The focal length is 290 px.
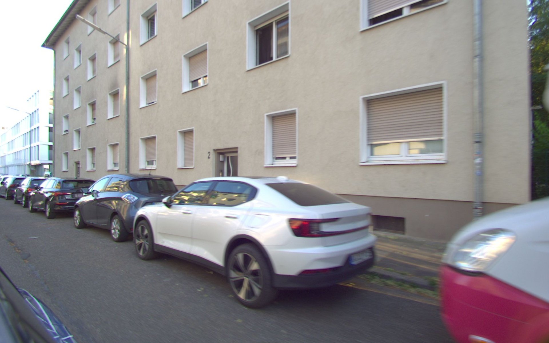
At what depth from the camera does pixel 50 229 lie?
7.93 metres

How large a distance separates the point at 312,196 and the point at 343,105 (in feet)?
13.7

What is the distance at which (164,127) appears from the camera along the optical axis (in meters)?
12.9

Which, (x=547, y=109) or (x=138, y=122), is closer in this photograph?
(x=547, y=109)

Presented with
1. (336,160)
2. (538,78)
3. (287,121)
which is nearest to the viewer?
(538,78)

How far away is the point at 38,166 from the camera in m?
60.9

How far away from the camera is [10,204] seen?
48.7ft

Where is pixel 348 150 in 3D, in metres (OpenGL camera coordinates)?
(1.91, 0.48, -6.94)

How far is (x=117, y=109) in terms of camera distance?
17.4 meters

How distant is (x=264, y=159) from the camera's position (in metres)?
8.93

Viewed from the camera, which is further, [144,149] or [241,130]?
[144,149]

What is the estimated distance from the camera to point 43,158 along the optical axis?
177 feet

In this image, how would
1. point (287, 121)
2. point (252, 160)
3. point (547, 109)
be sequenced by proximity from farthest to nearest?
point (252, 160)
point (287, 121)
point (547, 109)

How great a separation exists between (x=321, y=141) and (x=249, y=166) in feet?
8.99

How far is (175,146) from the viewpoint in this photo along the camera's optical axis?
40.2 feet

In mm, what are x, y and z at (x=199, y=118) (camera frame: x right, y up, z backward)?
(-2738, 1979, -11065)

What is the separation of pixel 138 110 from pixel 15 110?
28889 mm

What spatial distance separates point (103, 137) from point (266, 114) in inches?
550

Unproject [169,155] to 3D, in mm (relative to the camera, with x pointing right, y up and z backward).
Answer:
(-4468, 640, -12618)

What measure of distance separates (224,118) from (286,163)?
2997mm

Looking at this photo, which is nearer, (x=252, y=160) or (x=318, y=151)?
(x=318, y=151)

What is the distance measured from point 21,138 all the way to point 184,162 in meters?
78.9

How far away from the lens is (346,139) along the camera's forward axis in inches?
277
